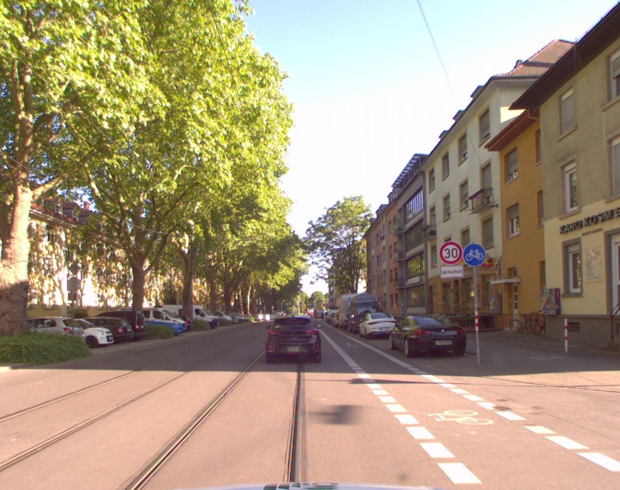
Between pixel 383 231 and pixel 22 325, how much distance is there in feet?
157

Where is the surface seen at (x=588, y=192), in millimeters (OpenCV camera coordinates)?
(9551, -1695, 16540)

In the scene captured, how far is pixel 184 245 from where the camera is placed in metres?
43.9

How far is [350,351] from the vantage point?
1721cm

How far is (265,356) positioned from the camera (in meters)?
15.5

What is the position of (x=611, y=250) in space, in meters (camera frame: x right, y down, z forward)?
(9.73, 0.24, 15.29)

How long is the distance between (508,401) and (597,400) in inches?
59.8

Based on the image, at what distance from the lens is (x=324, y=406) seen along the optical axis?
7078 millimetres

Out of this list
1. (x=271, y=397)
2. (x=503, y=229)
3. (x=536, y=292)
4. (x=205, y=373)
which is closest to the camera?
(x=271, y=397)

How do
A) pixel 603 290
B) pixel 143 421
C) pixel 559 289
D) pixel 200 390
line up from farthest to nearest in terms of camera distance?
pixel 559 289, pixel 603 290, pixel 200 390, pixel 143 421

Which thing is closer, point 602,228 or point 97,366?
point 97,366

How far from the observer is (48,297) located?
40484 millimetres

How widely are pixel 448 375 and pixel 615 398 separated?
3716mm

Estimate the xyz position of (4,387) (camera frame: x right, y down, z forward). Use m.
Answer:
(-6.60, 3.02, 9.36)

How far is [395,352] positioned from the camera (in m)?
16.7

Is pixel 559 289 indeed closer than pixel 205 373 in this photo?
No

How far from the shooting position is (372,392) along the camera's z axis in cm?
838

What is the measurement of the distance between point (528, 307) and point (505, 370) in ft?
40.4

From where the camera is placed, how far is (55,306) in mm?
40837

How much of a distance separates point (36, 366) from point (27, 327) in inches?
150

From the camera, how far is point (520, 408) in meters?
6.92

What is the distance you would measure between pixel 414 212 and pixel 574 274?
27431mm

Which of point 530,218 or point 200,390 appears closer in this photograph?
point 200,390
